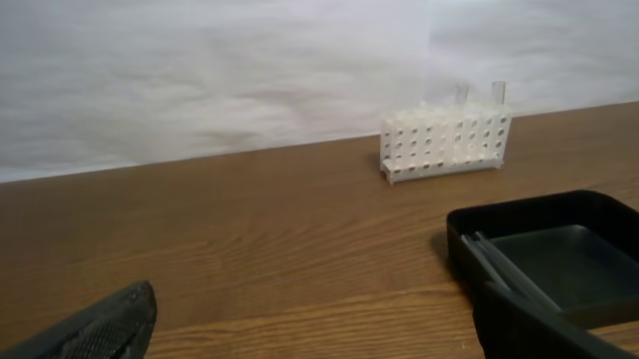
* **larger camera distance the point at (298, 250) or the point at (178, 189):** The point at (178, 189)
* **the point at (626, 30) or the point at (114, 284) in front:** The point at (114, 284)
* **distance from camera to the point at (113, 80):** 20.9in
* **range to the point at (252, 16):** 20.4in
